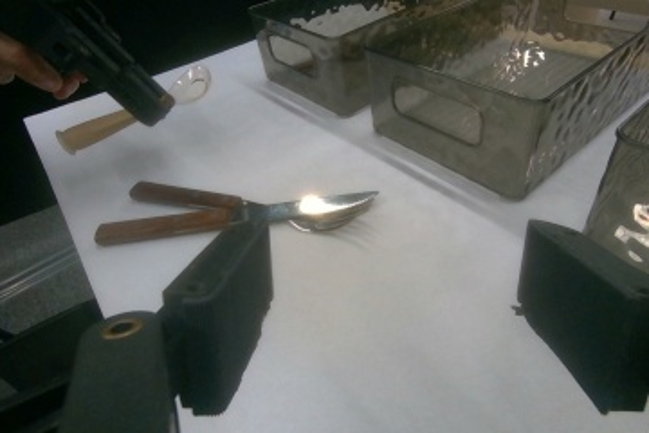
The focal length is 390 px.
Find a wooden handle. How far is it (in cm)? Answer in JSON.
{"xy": [130, 230], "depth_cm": 27.8}
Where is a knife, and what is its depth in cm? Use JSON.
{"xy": [226, 210], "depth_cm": 28.1}
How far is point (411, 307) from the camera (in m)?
0.22
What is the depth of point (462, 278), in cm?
23.0
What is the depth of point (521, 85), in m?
0.39
